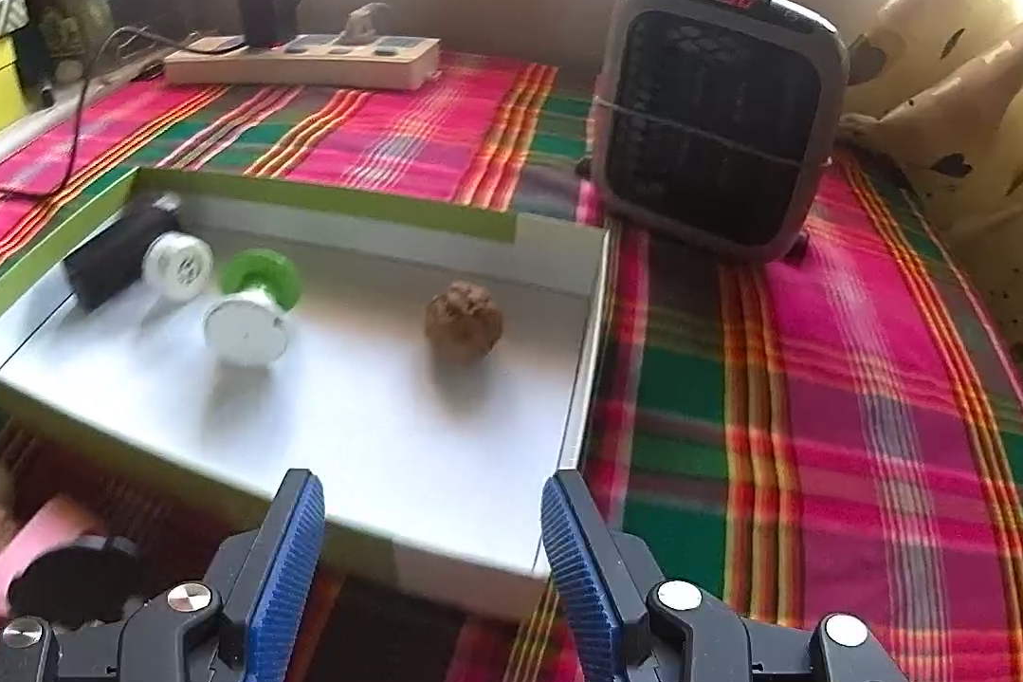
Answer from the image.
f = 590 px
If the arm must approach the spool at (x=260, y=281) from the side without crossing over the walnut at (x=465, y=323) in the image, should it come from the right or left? left
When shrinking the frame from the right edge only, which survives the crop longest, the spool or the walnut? the spool
